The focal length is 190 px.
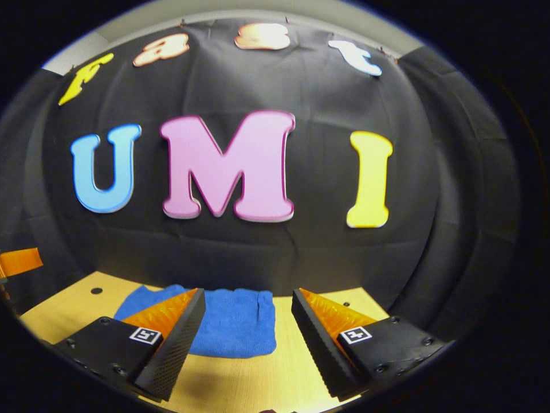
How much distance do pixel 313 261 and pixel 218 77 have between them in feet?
2.196

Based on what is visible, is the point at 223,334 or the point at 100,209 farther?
the point at 100,209

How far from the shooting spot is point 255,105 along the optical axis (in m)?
0.402

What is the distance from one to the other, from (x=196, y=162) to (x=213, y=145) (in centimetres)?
6.2

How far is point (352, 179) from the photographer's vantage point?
46.9 centimetres

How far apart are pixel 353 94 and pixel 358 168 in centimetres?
27.5

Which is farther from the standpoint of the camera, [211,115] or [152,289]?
[152,289]

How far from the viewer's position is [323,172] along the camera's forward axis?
45.5 centimetres

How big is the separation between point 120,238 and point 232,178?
0.436 meters

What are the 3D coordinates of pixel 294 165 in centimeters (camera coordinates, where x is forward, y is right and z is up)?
(44.2, 5.1, 11.4)

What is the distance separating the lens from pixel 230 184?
1.407 ft

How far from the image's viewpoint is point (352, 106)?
43.9cm

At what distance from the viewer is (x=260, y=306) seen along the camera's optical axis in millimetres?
466

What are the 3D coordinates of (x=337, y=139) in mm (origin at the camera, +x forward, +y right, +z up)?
(445, 175, 204)

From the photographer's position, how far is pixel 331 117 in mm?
435

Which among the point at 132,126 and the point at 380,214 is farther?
the point at 380,214

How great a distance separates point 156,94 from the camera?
350 millimetres

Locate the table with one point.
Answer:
(279, 373)
